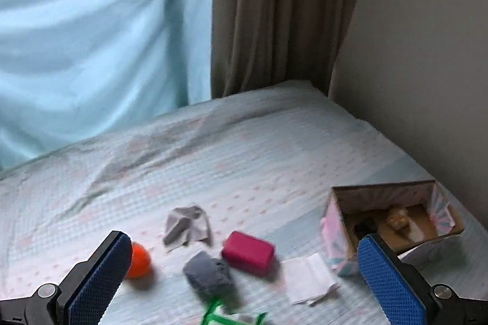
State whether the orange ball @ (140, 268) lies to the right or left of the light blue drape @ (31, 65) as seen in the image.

Right.

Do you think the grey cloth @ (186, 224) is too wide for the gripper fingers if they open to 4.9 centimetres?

Yes.

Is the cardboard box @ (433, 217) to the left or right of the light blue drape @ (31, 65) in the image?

Right.

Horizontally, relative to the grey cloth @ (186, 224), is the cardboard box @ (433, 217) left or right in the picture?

Right.

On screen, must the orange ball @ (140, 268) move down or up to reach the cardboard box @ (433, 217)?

Up.

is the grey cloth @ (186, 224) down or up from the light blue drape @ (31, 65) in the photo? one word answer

Down.

